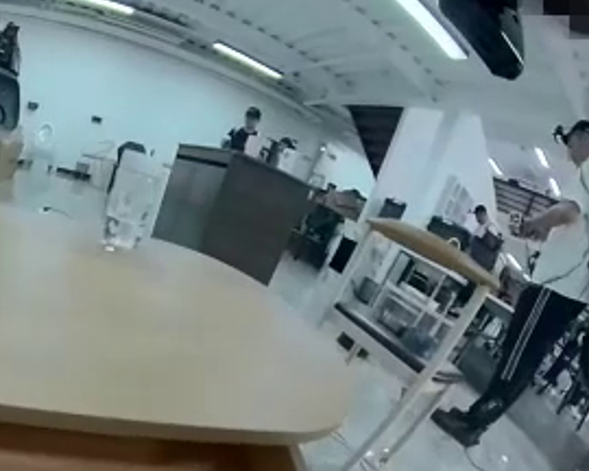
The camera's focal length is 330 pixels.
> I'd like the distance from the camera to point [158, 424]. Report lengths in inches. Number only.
6
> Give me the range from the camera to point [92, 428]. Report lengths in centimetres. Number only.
14
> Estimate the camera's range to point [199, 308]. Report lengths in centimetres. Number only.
37
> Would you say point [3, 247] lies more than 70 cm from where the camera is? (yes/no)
No.
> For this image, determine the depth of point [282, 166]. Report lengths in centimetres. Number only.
193
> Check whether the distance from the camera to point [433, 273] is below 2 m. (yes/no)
No.
